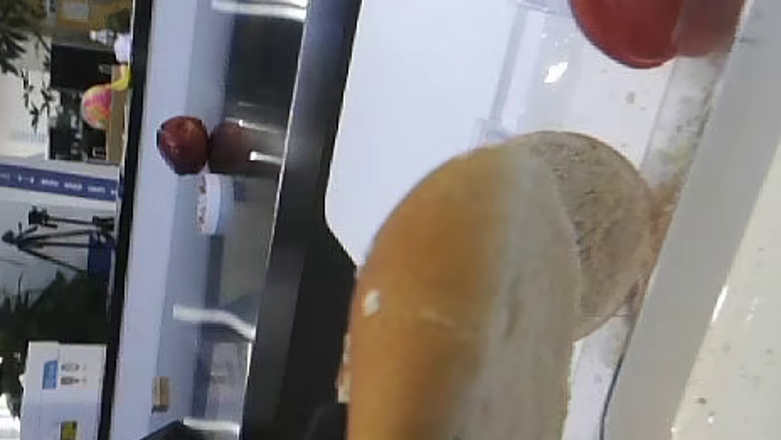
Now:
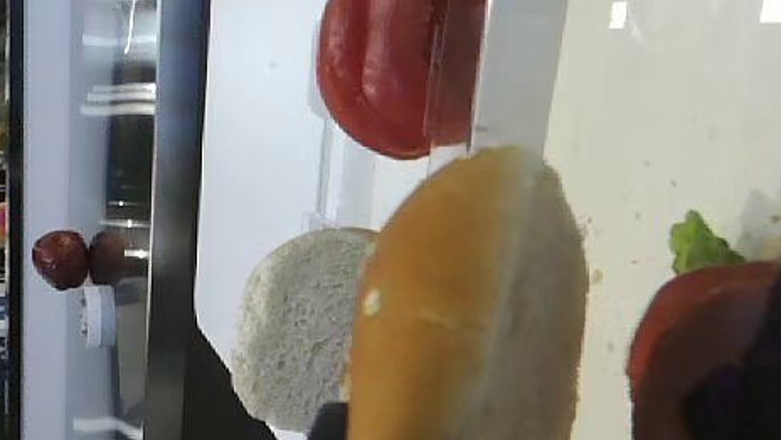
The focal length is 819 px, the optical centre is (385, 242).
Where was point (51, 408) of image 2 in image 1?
[151, 288]
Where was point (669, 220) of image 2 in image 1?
out of view
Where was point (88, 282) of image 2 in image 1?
[206, 170]
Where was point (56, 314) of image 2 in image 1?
[165, 200]
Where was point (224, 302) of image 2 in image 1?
[362, 203]
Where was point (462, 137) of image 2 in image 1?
[715, 48]
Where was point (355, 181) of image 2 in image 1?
[546, 90]
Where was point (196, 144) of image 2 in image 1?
[343, 42]
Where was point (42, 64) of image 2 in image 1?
out of view
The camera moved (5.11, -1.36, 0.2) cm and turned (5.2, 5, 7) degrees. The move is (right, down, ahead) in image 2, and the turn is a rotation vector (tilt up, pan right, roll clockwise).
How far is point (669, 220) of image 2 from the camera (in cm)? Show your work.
In image 1: out of view, so can't triangulate
Estimated depth ≈ 22.5 cm
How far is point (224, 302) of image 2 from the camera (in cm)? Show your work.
In image 1: (362, 203)
Lens distortion: small
Without the rotation = (362, 203) rotated by (-5.2, -5, -7) degrees = (290, 285)
Parallax in x = 290 − 224 = 66 px
Pixels from centre = 290 − 385 = -95 px
Depth = (focal length × move right − pixels from centre × move ahead) / parallax = (819 × 5.11 − (-95) × 0.2) / 66 = (4185.09 − (-19)) / 66 = 4204.09 / 66 = 63.7 cm
